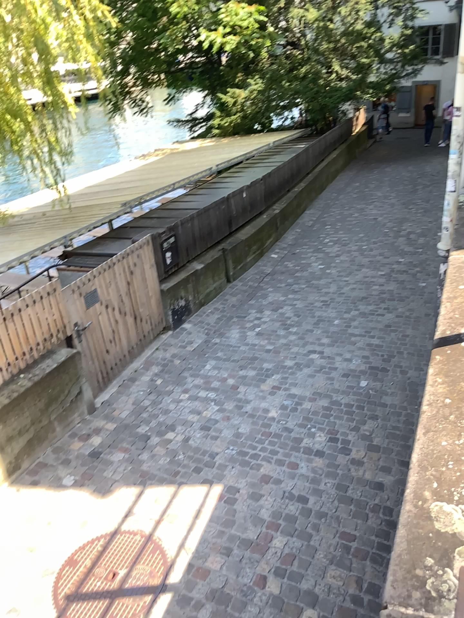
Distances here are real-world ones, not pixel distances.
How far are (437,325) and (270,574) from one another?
184 centimetres

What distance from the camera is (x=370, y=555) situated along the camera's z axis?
3150 millimetres

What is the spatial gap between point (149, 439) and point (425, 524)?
3.25 metres

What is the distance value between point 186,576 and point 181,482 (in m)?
0.86

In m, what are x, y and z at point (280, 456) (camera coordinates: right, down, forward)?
(0.38, 1.19, 4.09)

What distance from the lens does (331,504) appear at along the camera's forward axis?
3.56 m

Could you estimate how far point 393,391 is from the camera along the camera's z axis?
470 cm

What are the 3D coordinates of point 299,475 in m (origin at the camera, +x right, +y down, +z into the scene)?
(0.50, 1.27, 3.86)

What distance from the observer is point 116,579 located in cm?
315

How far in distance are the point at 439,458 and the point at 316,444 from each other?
8.42 feet

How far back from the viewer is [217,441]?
4.33 metres

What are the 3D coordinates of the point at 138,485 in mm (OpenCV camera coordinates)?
(-728, 1364, 3936)

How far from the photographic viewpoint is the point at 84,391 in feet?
15.8

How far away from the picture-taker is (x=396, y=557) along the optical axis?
1432 millimetres

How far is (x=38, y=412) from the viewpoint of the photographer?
4.23 m

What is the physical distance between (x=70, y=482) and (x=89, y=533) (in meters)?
0.59

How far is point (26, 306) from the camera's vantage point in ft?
13.5
